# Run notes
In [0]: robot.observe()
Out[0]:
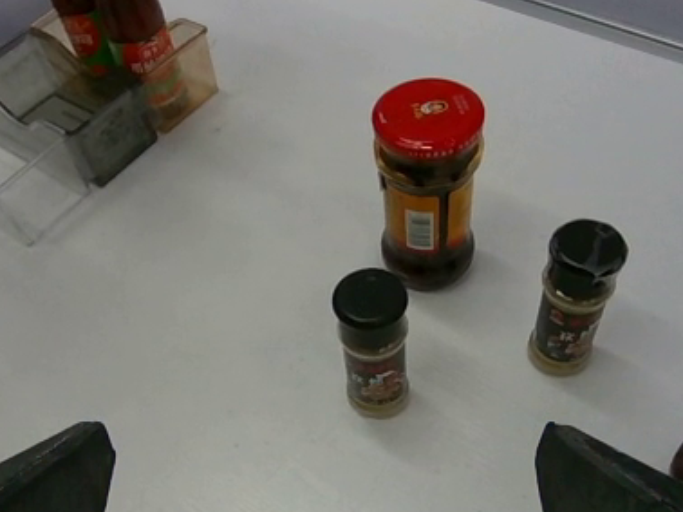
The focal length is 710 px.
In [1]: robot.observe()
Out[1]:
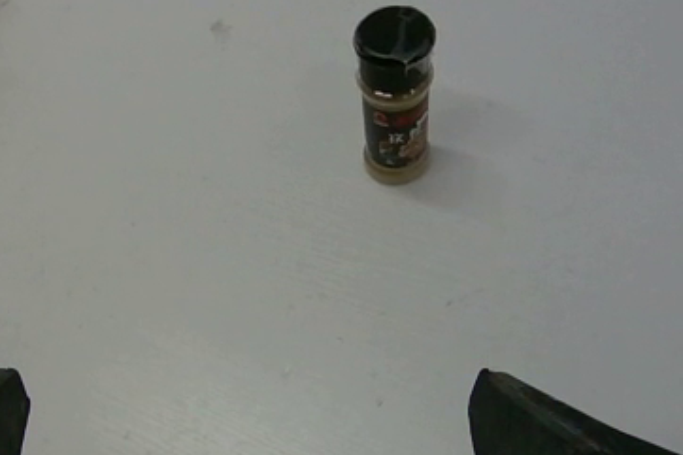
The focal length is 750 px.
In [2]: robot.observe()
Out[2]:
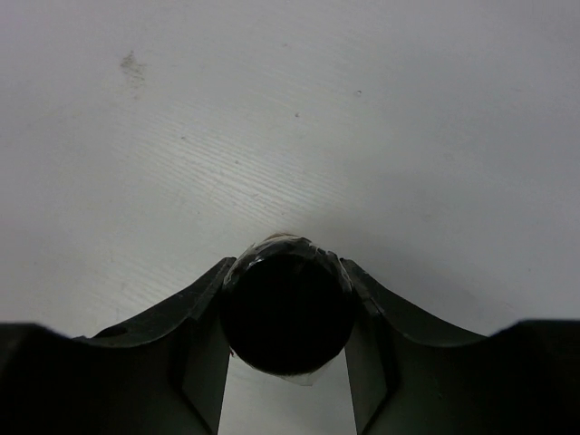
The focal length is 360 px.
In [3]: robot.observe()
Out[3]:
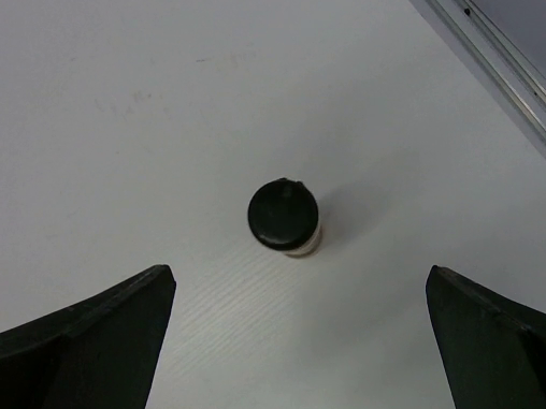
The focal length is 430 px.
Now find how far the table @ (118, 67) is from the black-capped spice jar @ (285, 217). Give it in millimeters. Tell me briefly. I get 250 mm.
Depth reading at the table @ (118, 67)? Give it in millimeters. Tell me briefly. The depth is 381 mm.
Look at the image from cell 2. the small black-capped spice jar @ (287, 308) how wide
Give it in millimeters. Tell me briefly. My estimate is 40 mm.
